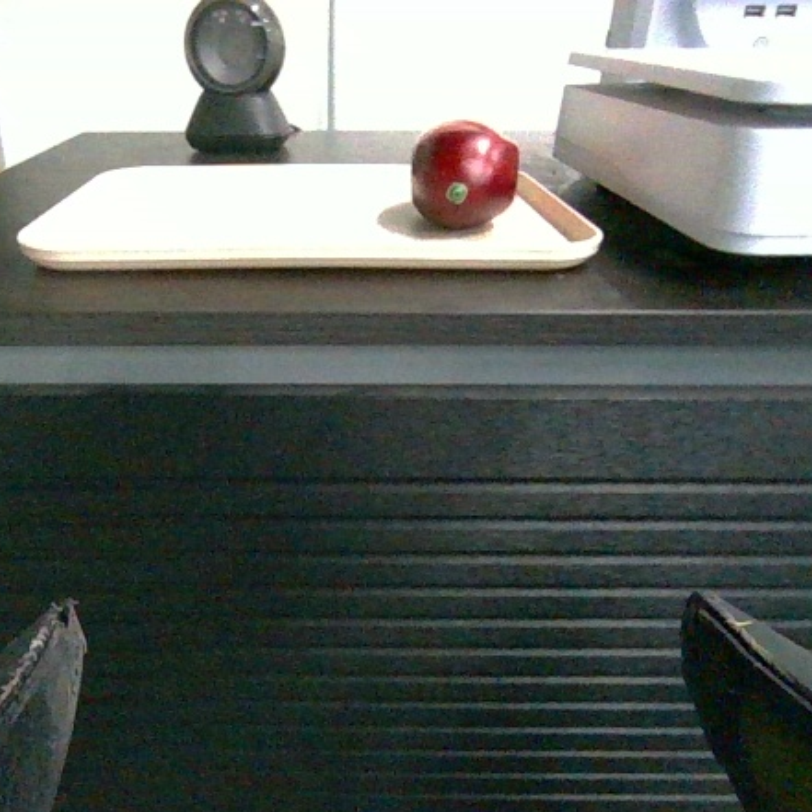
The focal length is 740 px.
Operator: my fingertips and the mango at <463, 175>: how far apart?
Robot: 358 millimeters
